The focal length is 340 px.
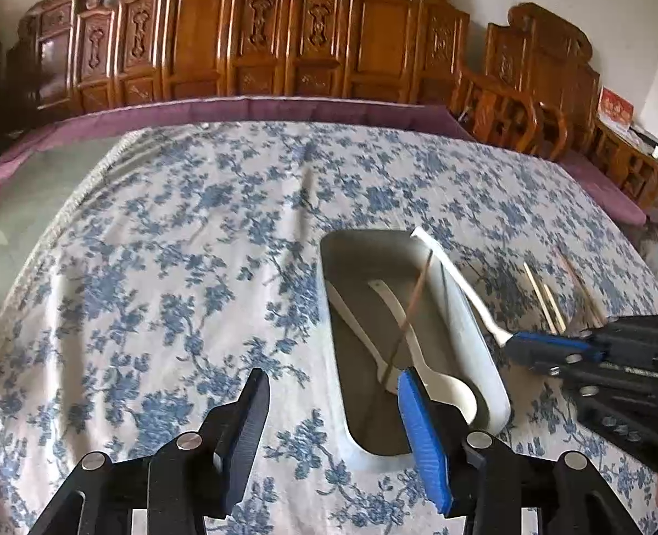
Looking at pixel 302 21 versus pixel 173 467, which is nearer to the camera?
pixel 173 467

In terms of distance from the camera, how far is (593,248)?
46.2 centimetres

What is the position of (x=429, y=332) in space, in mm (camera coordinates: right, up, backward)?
(95, -60, -304)

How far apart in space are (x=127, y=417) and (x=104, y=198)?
0.345 meters

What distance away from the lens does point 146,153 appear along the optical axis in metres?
0.511

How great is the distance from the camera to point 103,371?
237mm

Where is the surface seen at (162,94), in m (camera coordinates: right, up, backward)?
(-0.647, 0.683, -1.079)

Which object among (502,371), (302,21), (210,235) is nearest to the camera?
(502,371)

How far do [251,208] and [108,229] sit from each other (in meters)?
0.193

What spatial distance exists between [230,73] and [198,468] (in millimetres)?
1316

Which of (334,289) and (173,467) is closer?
(173,467)

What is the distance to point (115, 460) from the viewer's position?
0.186 m

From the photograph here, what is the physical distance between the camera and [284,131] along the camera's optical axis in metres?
0.601

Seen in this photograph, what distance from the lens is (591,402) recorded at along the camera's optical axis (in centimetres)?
11.0

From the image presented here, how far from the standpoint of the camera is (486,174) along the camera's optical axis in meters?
0.581

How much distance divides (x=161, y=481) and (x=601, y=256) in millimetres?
649

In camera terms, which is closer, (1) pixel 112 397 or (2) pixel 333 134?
(1) pixel 112 397

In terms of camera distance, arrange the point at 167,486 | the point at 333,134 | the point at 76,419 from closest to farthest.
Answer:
the point at 167,486
the point at 76,419
the point at 333,134

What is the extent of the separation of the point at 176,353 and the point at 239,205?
0.713 ft

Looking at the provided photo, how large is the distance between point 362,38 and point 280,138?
0.816 metres

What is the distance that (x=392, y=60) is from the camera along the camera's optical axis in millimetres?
1104

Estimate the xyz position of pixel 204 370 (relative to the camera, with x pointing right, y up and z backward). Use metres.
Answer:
(-0.103, -0.083, -0.255)

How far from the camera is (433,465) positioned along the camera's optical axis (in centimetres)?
7.8
